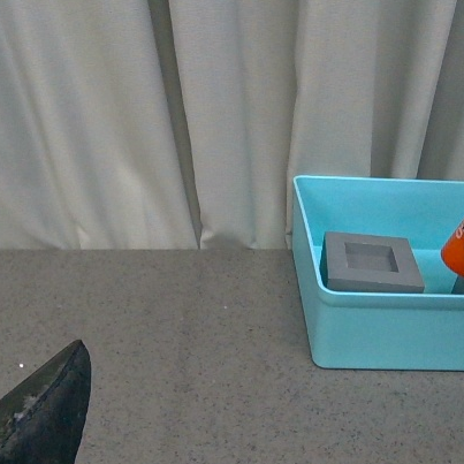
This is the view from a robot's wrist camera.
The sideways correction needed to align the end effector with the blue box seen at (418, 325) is 155 mm right.
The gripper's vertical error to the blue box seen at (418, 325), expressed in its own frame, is 181 mm down.
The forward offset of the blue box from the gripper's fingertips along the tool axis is 247 mm.
